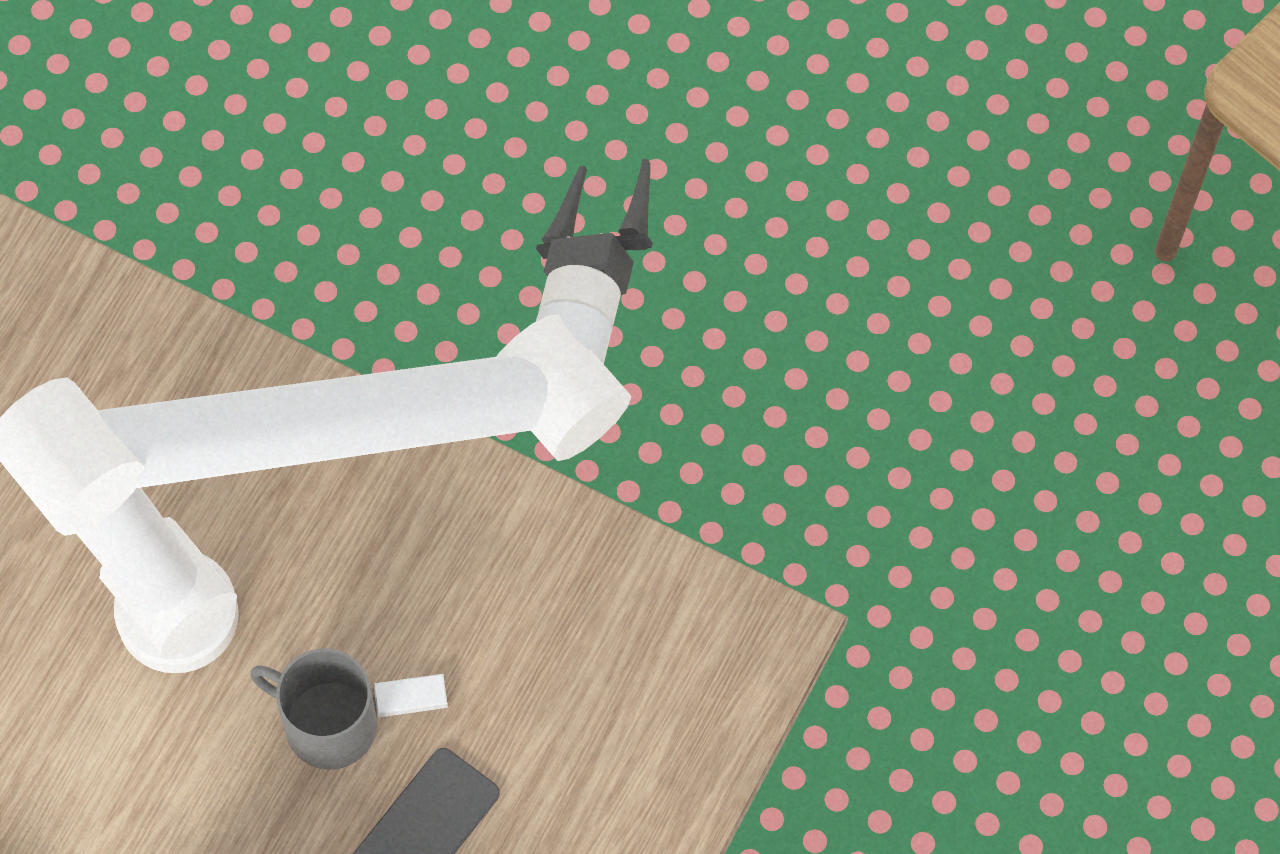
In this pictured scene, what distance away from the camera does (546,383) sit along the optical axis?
3.276 m

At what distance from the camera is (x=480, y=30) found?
189.36 inches

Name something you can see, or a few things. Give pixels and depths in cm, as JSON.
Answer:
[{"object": "mug", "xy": [323, 707], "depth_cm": 355.7}]

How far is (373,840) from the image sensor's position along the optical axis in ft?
11.506

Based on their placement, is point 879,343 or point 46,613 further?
point 879,343

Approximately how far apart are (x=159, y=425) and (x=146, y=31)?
5.888 ft

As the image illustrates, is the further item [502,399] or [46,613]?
[46,613]

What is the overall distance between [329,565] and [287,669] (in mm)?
176

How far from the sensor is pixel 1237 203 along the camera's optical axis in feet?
15.536

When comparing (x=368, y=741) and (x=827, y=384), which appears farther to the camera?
(x=827, y=384)

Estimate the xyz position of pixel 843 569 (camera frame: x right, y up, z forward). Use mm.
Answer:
(250, -175, 4552)

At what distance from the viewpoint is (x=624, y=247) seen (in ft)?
11.113

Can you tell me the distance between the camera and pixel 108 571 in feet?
11.025

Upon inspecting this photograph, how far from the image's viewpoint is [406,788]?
11.568ft

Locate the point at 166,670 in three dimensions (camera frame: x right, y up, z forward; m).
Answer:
(-0.455, -0.234, 3.562)

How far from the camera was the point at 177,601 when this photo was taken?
3.450 meters

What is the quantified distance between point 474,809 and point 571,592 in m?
0.238

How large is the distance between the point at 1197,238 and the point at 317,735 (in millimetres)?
1640
